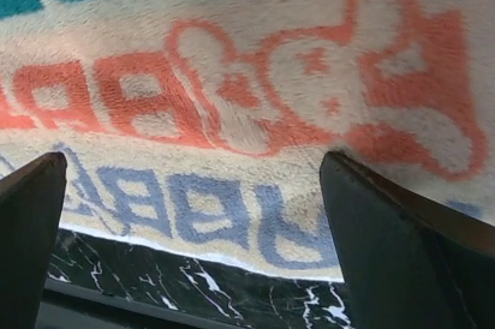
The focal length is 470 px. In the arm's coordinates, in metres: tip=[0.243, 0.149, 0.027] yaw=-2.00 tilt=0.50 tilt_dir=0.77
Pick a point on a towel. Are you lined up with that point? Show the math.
Towel: pixel (191, 1)
Where the gripper would land: (215, 130)
Gap right in the picture ≈ -0.007 m
Gap up in the picture ≈ 0.047 m
Picture right, in the arm's axes = (cos(yaw), sin(yaw)) = (cos(-2.00), sin(-2.00)) = (-0.416, -0.909)
Picture up, in the arm's axes = (-sin(yaw), cos(yaw)) = (0.909, -0.416)
Move = gap right * picture right + gap up * picture up = -0.007 * (-0.416, -0.909) + 0.047 * (0.909, -0.416) = (0.046, -0.013) m
Target = tip + move = (0.243, 0.149) + (0.046, -0.013) = (0.289, 0.136) m
Length of the move = sqrt(0.046^2 + (-0.013)^2) = 0.048 m
Lined up (within 0.02 m)? 0.048 >= 0.02, so no
